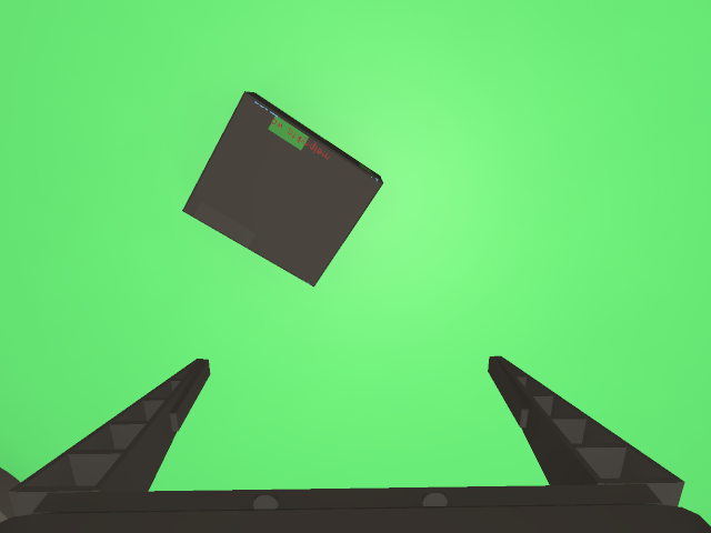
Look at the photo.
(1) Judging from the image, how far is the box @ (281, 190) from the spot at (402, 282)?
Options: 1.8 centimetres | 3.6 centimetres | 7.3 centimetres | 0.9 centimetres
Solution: 7.3 centimetres
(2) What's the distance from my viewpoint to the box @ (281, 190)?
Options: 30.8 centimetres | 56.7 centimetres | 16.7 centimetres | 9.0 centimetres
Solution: 16.7 centimetres
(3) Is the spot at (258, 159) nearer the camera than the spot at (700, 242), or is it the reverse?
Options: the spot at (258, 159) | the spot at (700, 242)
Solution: the spot at (258, 159)
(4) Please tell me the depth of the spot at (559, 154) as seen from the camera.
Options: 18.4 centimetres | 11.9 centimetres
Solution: 18.4 centimetres
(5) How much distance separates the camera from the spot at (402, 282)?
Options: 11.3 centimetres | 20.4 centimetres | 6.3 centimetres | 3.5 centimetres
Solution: 20.4 centimetres
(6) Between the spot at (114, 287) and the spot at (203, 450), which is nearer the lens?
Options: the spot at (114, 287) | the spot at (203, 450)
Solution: the spot at (114, 287)
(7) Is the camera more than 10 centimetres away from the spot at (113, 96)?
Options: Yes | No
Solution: Yes
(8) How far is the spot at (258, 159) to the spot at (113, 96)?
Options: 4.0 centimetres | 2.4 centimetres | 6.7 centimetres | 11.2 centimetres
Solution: 6.7 centimetres
